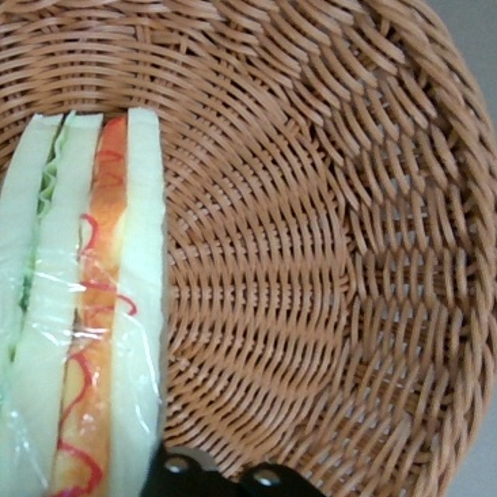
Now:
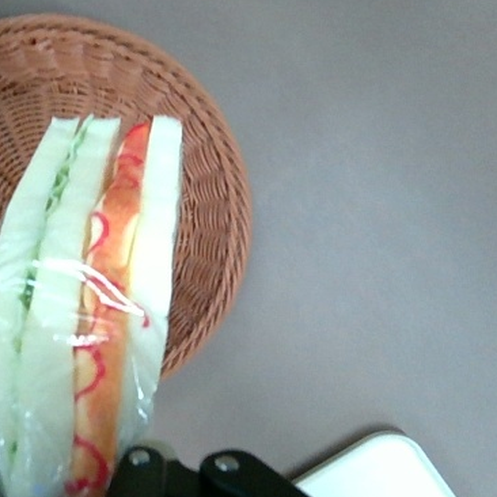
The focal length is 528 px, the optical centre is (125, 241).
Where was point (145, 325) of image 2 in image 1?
moved
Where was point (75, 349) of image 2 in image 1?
moved
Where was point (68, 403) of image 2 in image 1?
moved
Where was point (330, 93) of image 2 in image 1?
out of view
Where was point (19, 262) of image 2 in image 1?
moved
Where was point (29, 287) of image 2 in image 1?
moved
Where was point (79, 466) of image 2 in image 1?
moved
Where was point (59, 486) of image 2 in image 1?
moved
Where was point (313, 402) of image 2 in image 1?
out of view
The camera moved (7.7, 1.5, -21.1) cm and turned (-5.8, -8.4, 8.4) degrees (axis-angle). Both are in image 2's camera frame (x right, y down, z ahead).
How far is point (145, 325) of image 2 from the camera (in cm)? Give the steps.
Match in image 1: it moved, so can't triangulate
Depth by eye ~ 12.2 cm
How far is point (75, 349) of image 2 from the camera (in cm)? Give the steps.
Match in image 1: it moved, so can't triangulate
Depth by eye ~ 11.5 cm
